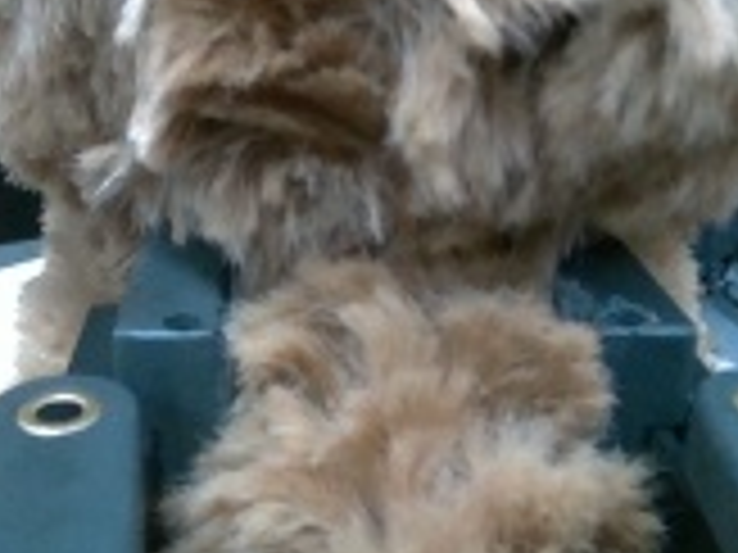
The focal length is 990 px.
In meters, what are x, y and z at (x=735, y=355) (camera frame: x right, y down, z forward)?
(0.628, 0.132, 1.778)

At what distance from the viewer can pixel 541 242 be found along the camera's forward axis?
77 mm

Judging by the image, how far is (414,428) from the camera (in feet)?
0.231

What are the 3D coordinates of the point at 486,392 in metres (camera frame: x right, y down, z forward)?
(0.008, 0.008, 0.072)

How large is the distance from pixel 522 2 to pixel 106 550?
43 millimetres

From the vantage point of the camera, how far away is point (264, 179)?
0.239 ft

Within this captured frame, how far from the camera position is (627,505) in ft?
0.232

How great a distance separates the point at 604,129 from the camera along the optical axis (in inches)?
2.79

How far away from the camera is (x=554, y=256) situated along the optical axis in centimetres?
7.8

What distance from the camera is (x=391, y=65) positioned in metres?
0.068

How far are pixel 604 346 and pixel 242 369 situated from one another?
0.026m

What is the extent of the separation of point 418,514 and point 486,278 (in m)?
0.019

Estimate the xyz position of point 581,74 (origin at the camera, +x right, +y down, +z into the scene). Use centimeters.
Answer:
(1.5, -1.4, 6.9)

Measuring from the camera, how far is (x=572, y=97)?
70mm

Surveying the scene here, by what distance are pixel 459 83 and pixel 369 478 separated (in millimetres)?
28

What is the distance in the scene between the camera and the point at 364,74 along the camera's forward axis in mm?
68
